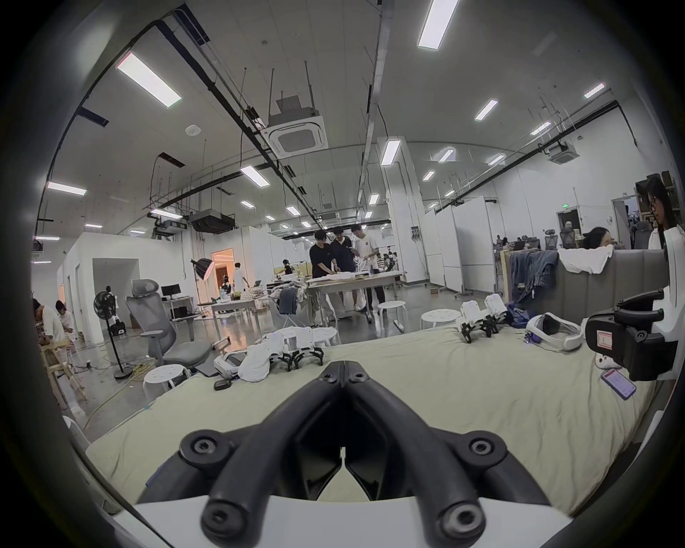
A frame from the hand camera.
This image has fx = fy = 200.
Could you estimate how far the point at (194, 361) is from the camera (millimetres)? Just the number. 1216
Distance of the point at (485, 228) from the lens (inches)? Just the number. 114.4
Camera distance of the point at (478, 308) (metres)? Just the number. 0.880
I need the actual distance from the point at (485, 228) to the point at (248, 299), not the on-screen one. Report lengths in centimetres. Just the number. 393.6
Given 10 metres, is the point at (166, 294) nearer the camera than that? Yes
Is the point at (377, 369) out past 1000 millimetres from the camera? No
